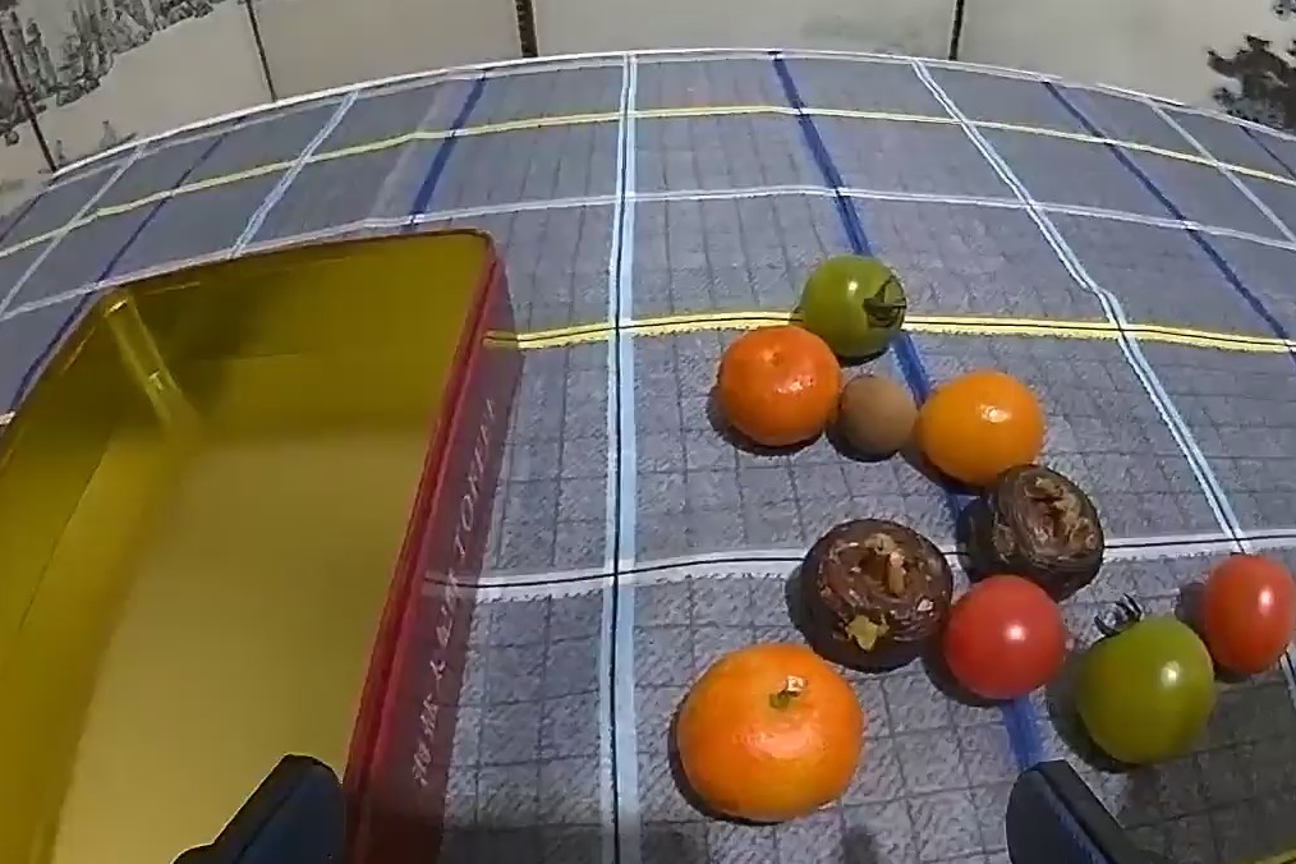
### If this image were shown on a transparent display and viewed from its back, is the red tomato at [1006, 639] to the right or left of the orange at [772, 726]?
left

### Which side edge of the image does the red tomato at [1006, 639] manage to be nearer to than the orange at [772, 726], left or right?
right

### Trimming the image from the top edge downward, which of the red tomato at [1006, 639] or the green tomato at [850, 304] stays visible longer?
the red tomato

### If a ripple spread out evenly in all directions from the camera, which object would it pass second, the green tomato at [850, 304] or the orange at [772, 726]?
the green tomato

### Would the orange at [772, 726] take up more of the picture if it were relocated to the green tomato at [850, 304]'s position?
no

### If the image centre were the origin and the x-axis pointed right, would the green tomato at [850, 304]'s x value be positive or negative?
positive

